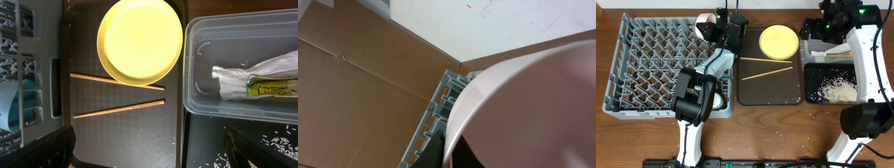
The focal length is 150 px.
**Question:** How far are you from the wrapper at pixel (x=261, y=79)? Measure from the fingertips.
**Answer:** 24.4 cm

